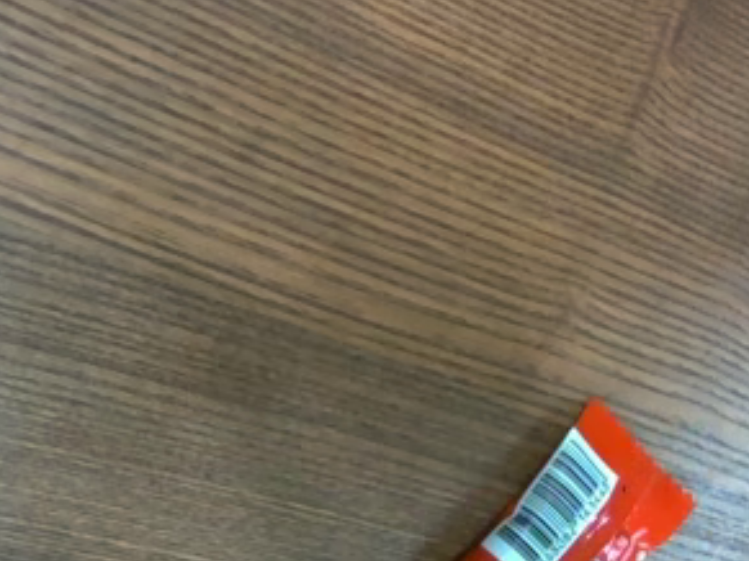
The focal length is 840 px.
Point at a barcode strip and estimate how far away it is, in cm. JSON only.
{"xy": [572, 487], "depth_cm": 17.7}
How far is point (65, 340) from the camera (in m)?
0.15
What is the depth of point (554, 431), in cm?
18.4
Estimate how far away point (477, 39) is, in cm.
16.7
